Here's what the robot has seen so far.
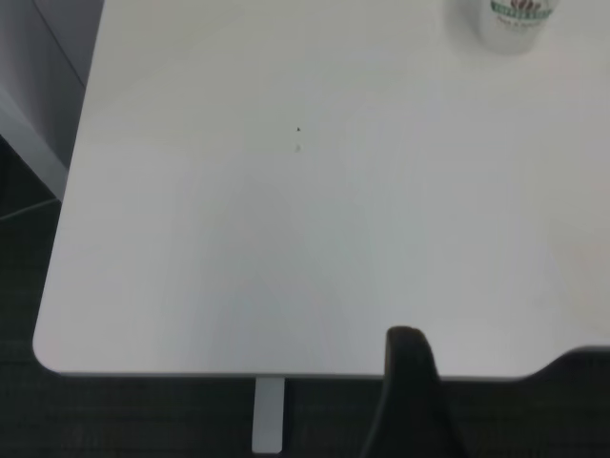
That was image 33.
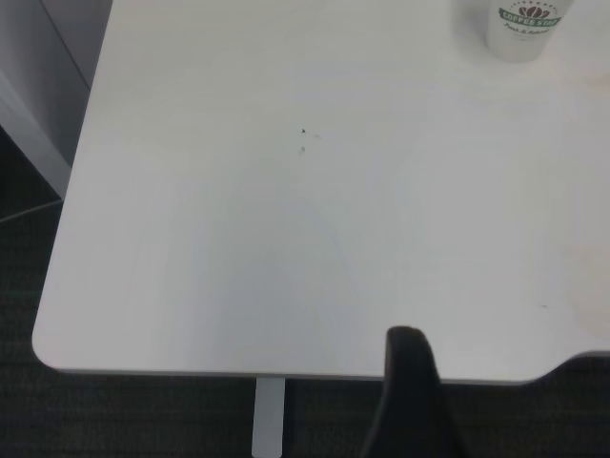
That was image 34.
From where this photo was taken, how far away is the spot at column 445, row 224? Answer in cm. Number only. 52.0
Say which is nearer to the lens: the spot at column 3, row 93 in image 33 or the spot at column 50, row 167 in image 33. spot at column 3, row 93 in image 33
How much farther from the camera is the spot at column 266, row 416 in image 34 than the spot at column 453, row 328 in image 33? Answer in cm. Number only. 80.1
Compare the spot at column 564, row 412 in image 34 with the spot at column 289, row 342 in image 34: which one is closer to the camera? spot at column 289, row 342 in image 34
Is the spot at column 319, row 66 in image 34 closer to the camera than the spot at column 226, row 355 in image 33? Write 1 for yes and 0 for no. 0
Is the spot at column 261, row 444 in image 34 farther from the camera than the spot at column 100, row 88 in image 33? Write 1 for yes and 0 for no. 1
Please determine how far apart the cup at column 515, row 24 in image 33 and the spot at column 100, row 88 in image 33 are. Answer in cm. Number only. 41.5
